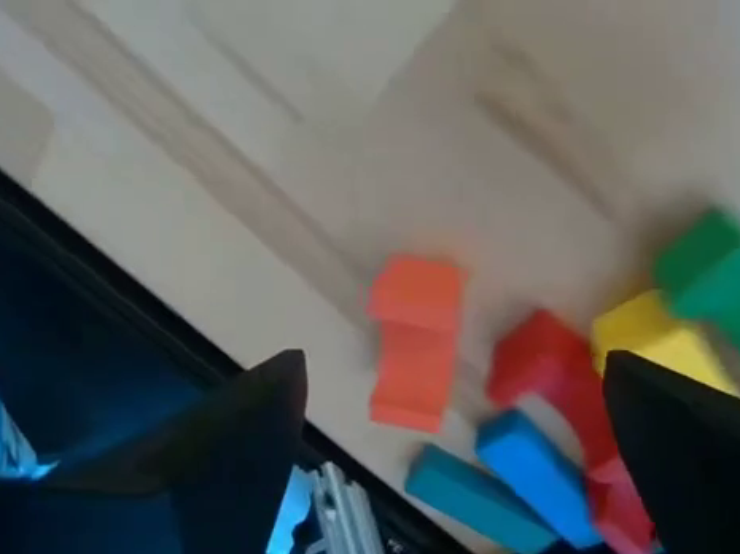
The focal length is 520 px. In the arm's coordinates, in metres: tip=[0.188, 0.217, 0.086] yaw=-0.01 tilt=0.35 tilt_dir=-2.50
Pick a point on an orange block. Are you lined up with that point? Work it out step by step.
Orange block: at (419, 284)
Where the gripper would land: (512, 209)
Error right in the image: about -0.028 m
Error up in the image: about -0.026 m
Image right, in the arm's axes = (cos(yaw), sin(yaw)) = (cos(-0.01), sin(-0.01)) = (1.000, -0.010)
Image up, in the arm's axes = (-sin(yaw), cos(yaw)) = (0.010, 1.000)
Move = error right * image right + error up * image up = -0.028 * (1.000, -0.010) + (-0.026) * (0.010, 1.000) = (-0.028, -0.026) m
Target = tip + move = (0.188, 0.217) + (-0.028, -0.026) = (0.160, 0.191) m
Distance to move = sqrt((-0.028)^2 + (-0.026)^2) = 0.038 m
Lined up (within 0.02 m)? 0.038 >= 0.02, so no
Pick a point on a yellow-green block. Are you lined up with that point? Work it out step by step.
Yellow-green block: at (638, 327)
Where the gripper would land: (512, 209)
Error right in the image: about 0.046 m
Error up in the image: about -0.029 m
Image right, in the arm's axes = (cos(yaw), sin(yaw)) = (cos(-0.01), sin(-0.01)) = (1.000, -0.010)
Image up, in the arm's axes = (-sin(yaw), cos(yaw)) = (0.010, 1.000)
Move = error right * image right + error up * image up = 0.046 * (1.000, -0.010) + (-0.029) * (0.010, 1.000) = (0.046, -0.029) m
Target = tip + move = (0.188, 0.217) + (0.046, -0.029) = (0.234, 0.188) m
Distance to move = sqrt(0.046^2 + (-0.029)^2) = 0.054 m
Lined up (within 0.02 m)? 0.054 >= 0.02, so no
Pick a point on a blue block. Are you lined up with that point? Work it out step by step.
Blue block: at (447, 483)
Where the gripper would land: (512, 209)
Error right in the image: about -0.013 m
Error up in the image: about -0.130 m
Image right, in the arm's axes = (cos(yaw), sin(yaw)) = (cos(-0.01), sin(-0.01)) = (1.000, -0.010)
Image up, in the arm's axes = (-sin(yaw), cos(yaw)) = (0.010, 1.000)
Move = error right * image right + error up * image up = -0.013 * (1.000, -0.010) + (-0.130) * (0.010, 1.000) = (-0.014, -0.130) m
Target = tip + move = (0.188, 0.217) + (-0.014, -0.130) = (0.174, 0.087) m
Distance to move = sqrt((-0.014)^2 + (-0.130)^2) = 0.131 m
Lined up (within 0.02 m)? 0.131 >= 0.02, so no
